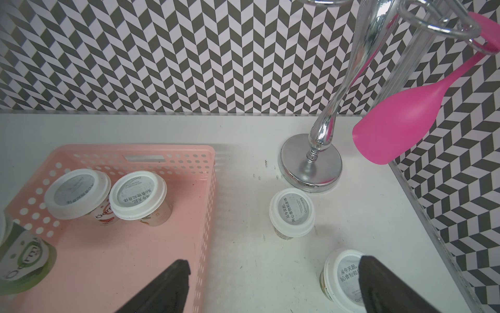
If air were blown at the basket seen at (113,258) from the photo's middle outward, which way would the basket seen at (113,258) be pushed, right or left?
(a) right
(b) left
(b)
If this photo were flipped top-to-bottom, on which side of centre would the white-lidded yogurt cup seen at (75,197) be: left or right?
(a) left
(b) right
(a)
